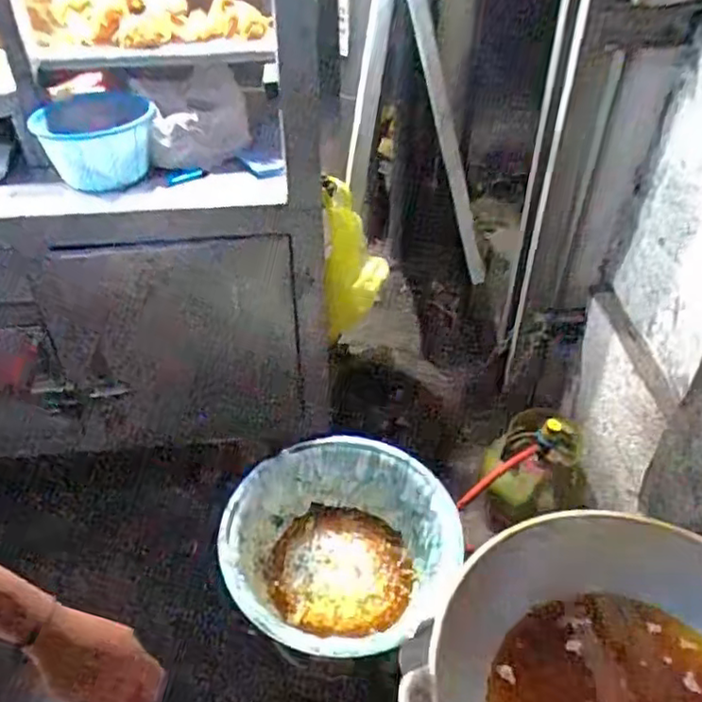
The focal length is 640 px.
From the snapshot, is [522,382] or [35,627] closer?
[35,627]

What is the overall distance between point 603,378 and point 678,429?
1.111 feet

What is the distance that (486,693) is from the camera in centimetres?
87.8

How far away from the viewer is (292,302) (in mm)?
1223

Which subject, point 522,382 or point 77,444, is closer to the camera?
point 77,444

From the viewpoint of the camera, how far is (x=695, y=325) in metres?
1.317

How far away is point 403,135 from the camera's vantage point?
2.358 metres

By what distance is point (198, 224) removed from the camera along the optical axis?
3.618ft

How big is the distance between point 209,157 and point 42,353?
520 mm

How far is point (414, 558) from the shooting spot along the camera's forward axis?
46.71 inches

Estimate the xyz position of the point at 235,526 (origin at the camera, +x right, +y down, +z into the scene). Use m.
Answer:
(-0.201, 0.306, 1.112)

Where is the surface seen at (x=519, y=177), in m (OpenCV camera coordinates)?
(0.593, -0.615, 2.265)

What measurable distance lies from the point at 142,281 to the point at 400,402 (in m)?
0.805

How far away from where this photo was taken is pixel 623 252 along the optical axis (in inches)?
58.76

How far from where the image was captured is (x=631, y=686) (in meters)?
0.870

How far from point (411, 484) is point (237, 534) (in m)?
0.345

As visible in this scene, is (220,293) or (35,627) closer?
(35,627)

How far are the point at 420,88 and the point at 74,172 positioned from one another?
5.047 ft

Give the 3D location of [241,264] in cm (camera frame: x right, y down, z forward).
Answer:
(-20.1, -16.0, 116.3)

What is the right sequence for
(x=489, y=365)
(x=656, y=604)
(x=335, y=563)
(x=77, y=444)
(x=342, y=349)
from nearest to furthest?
(x=656, y=604) → (x=335, y=563) → (x=77, y=444) → (x=342, y=349) → (x=489, y=365)

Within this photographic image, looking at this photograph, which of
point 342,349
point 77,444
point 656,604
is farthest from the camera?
point 342,349

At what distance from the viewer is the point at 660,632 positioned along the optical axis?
90.1 centimetres

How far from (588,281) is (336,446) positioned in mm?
811
